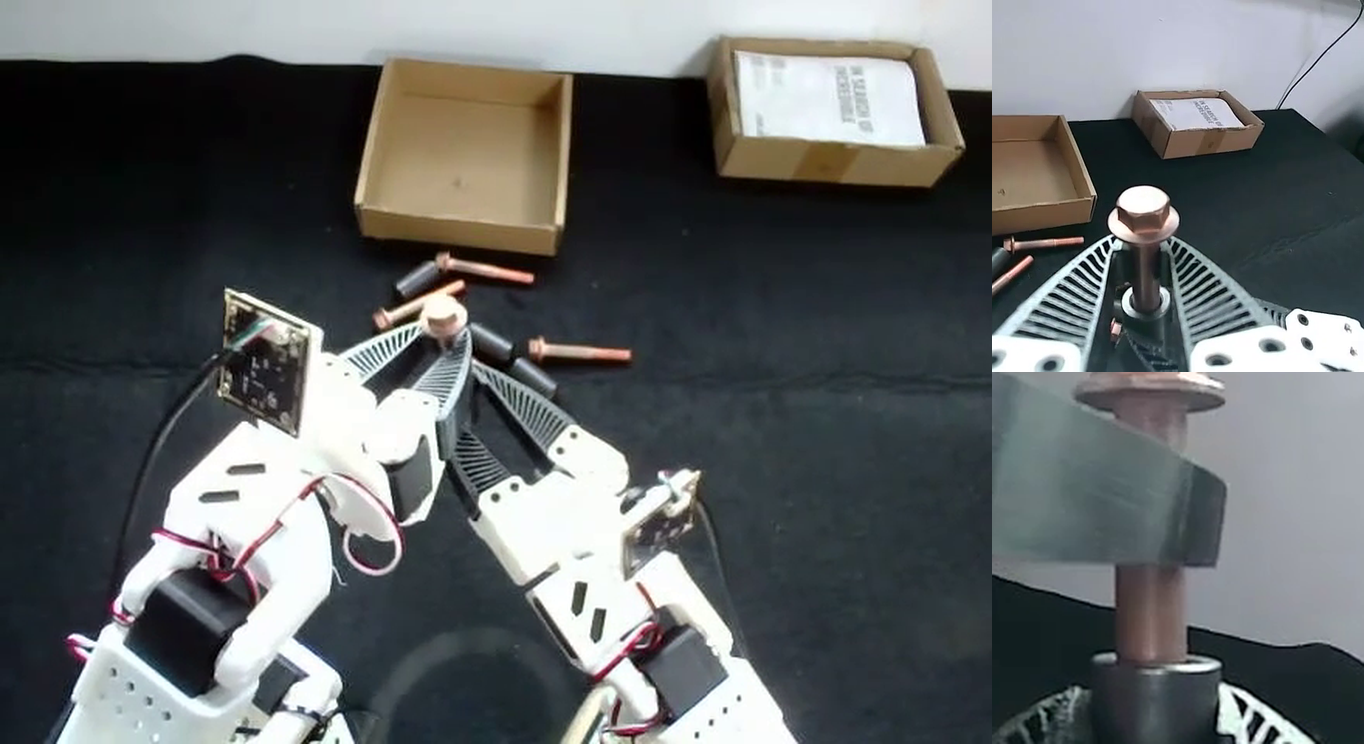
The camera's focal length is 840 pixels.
1. Is point (1160, 489) more than 3 inches from where the picture was taken?
Yes.
2. Is point (1158, 733) more than 2 inches from where the picture was taken?
Yes.
3. Is point (1284, 626) more than 40 inches from where the picture was taken?
No.
4. Is point (1257, 481) more than 10 inches from where the picture was taken?
Yes.
5. Is point (1011, 716) more than 9 inches from where the picture was taken?
Yes.
